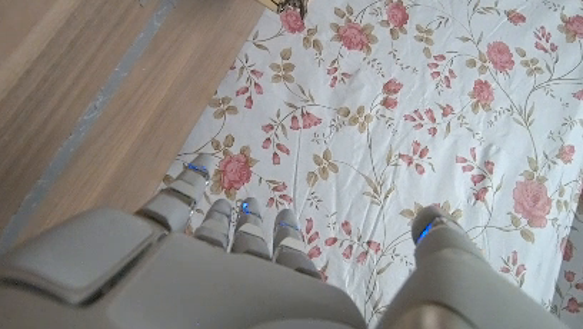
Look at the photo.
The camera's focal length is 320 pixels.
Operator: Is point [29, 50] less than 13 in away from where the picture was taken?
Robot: yep
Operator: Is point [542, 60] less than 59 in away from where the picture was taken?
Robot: yep
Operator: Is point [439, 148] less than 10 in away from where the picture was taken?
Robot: nope
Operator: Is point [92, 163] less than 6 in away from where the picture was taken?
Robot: nope
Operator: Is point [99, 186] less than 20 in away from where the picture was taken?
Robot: yep
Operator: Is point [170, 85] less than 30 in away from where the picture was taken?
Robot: yep
